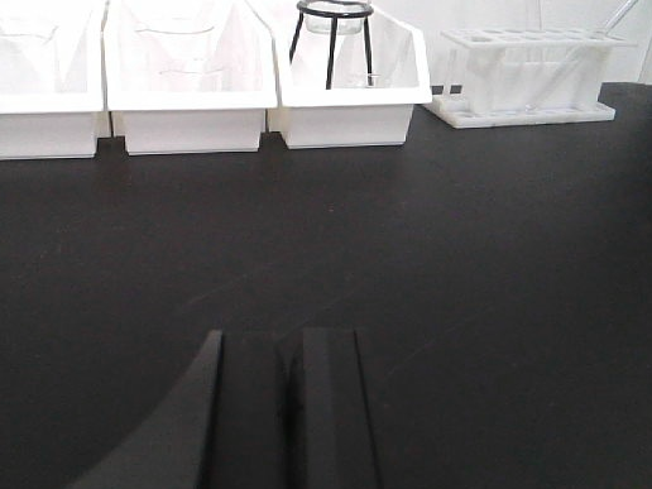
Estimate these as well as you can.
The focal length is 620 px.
Query: Of pixel (450, 140) and pixel (295, 398), is the latter farther from the camera?
Result: No.
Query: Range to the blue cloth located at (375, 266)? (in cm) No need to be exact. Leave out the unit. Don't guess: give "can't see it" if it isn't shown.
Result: can't see it
